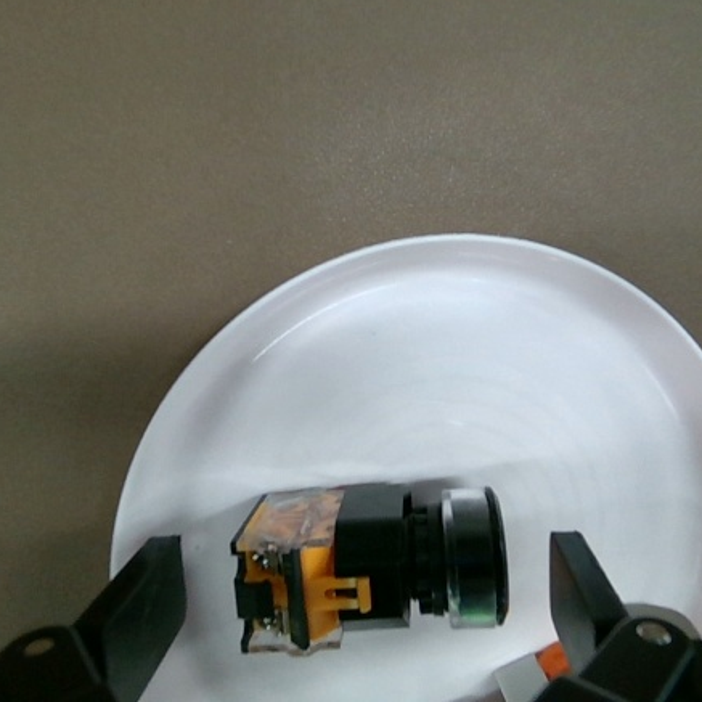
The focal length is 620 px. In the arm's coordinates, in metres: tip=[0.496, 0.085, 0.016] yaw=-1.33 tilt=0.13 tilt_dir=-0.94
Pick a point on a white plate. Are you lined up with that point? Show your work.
White plate: pixel (461, 360)
Spot straight below the gripper: (365, 545)
Gap right in the picture ≈ 0.030 m
Gap up in the picture ≈ 0.045 m
Picture right, in the arm's axes = (cos(yaw), sin(yaw)) = (cos(-1.33), sin(-1.33)) = (0.238, -0.971)
Picture up, in the arm's axes = (-sin(yaw), cos(yaw)) = (0.971, 0.238)
Move = gap right × picture right + gap up × picture up = 0.030 × (0.238, -0.971) + 0.045 × (0.971, 0.238) = (0.051, -0.018) m
Goal = tip + move = (0.496, 0.085) + (0.051, -0.018) = (0.547, 0.067) m
Length of the move = √(0.051² + (-0.018)²) = 0.054 m
Lined up (within 0.02 m)? 0.054 ≥ 0.02, so no
